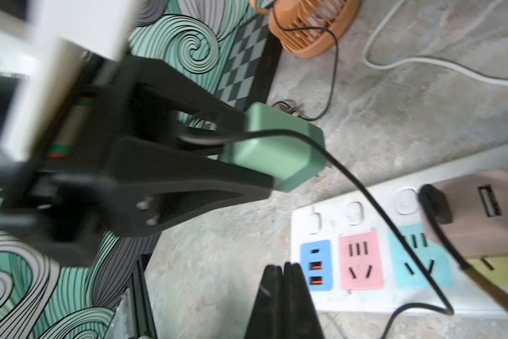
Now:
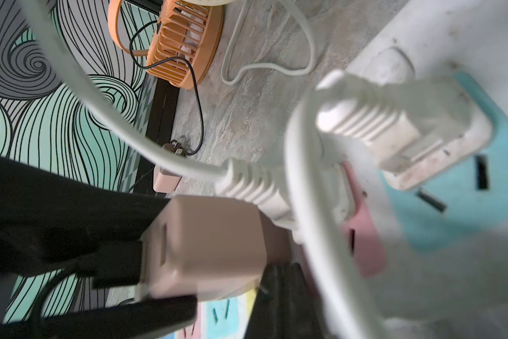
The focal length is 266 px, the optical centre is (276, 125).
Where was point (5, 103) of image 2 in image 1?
hidden
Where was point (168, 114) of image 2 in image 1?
[269, 75]
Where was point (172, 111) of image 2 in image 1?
[271, 72]
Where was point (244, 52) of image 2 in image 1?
[399, 41]
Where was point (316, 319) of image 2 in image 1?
on the gripper
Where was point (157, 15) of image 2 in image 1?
out of view
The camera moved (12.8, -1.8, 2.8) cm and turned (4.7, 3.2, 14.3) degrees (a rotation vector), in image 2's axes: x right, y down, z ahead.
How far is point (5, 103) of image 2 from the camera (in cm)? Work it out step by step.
Match in image 1: hidden, so can't triangulate
Depth by eye ~ 50.9 cm
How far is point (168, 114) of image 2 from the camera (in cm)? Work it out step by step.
Match in image 1: (269, 75)
Lens distortion: small
With the camera's turn undone = (269, 75) rotated by (-4.7, -3.2, -14.3) degrees = (245, 102)
Disparity in x = 245 - 168 = 77 px
Pixels from centre = 245 - 276 = -31 px
Depth = (focal length * move right - pixels from centre * move ahead) / disparity = (266 * 12.8 - (-31) * 2.8) / 77 = (3404.8 - (-86.8)) / 77 = 3491.6 / 77 = 45.3 cm
